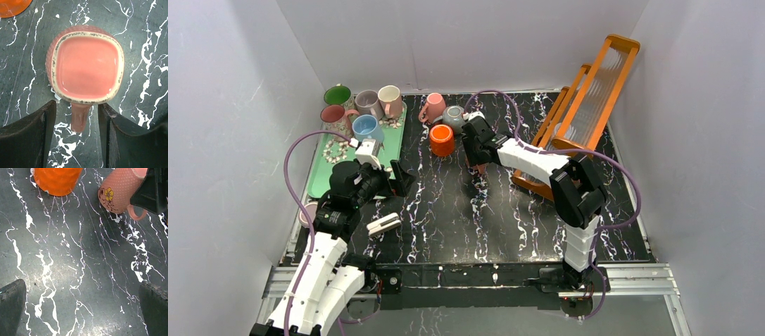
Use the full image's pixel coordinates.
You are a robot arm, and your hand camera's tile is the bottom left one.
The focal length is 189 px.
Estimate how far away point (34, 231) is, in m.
0.344
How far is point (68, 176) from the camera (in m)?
0.332
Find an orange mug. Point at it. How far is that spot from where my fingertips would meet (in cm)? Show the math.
Where the fingertips would meet: at (82, 284), depth ≈ 14.9 cm
Orange mug: at (58, 173), depth ≈ 32.1 cm
Forward = object depth − fingertip depth = 32.1 − 14.9 = 17.2 cm
Right of the fingertips ≈ -4.3 cm
Down from the fingertips ≈ -17.0 cm
Total distance = √(forward² + right² + down²) = √(17.2² + (-4.3)² + (-17.0)²) = 24.6 cm
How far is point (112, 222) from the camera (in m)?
0.413
